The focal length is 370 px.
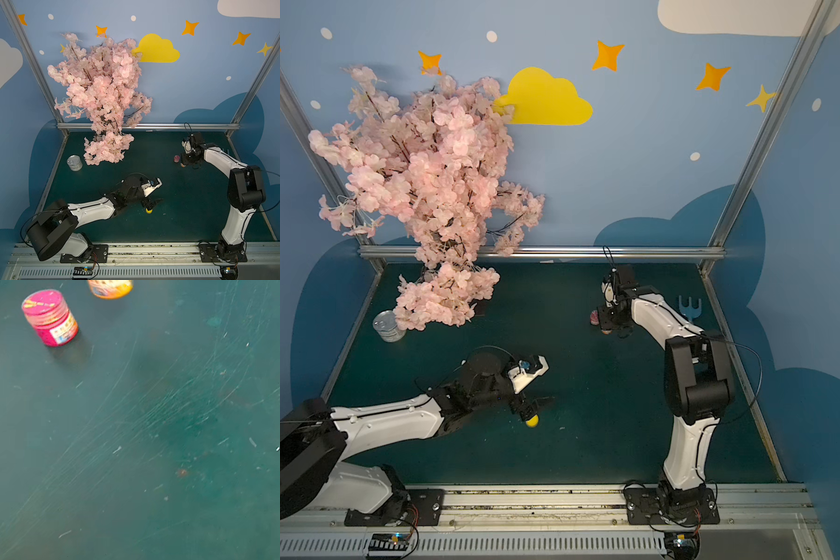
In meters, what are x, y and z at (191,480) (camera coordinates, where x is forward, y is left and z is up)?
(0.242, -0.034, -0.036)

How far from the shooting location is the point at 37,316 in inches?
12.94

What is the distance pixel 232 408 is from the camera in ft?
0.854

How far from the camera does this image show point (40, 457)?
287mm

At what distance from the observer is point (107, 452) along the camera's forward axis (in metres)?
0.272

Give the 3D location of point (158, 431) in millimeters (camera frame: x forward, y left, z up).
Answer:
(269, -15, -8)

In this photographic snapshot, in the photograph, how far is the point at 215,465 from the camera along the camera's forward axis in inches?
9.49

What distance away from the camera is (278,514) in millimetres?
212

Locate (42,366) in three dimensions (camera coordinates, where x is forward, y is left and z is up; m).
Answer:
(0.337, 0.074, 0.042)

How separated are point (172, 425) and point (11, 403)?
130 mm

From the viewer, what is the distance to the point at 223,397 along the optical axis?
268mm

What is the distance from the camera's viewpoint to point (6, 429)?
31.0cm

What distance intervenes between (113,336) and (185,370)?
0.255 ft

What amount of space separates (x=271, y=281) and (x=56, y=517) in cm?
25.1

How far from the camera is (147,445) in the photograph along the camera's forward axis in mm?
265

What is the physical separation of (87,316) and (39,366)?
0.201 feet

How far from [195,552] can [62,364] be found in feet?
0.611
